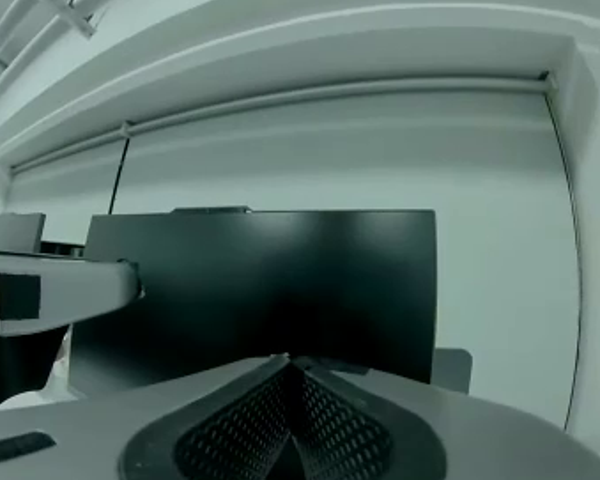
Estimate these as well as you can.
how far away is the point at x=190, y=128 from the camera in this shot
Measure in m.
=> 1.00 metres
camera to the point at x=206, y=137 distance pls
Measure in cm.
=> 96 centimetres
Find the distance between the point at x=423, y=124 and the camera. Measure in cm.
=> 73 centimetres
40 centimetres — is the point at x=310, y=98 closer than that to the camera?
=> no
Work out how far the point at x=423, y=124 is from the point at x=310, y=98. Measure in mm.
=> 387 millimetres
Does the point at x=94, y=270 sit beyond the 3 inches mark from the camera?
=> yes
